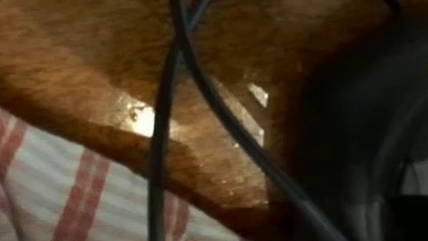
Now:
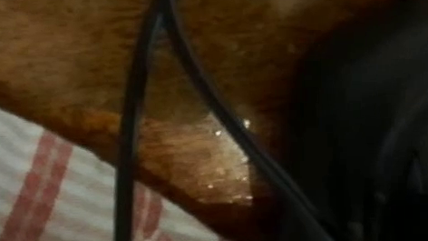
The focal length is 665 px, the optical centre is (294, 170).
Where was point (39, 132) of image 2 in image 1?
[80, 151]
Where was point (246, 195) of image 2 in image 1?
[263, 200]
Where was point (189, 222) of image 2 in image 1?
[213, 225]
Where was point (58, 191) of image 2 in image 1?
[98, 202]
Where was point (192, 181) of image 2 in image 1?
[215, 189]
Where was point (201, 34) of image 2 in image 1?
[219, 58]
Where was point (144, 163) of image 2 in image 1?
[172, 174]
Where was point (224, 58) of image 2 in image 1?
[239, 79]
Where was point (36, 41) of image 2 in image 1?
[75, 71]
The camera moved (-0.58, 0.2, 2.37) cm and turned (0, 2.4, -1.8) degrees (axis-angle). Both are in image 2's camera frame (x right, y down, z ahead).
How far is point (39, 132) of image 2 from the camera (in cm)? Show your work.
Match in image 1: (80, 151)
Lens distortion: small
Without the rotation = (80, 151) rotated by (0, -2.4, 1.8) degrees = (50, 143)
Disparity in x = 50 − 39 = 11 px
Pixels from centre = 50 − 294 = -244 px
Depth = (focal length × move right − pixels from centre × move ahead) ÷ disparity = (665 × (-0.58) − (-244) × 2.37) ÷ 11 = (-385.7 − (-578.28)) ÷ 11 = 192.58 ÷ 11 = 17.5 cm
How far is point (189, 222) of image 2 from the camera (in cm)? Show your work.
Match in image 1: (213, 225)
Lens distortion: small
Without the rotation = (213, 225) rotated by (0, -2.4, 1.8) degrees = (183, 222)
Disparity in x = 183 − 189 = -6 px, too small to triangulate
Depth ≈ 20.0 cm
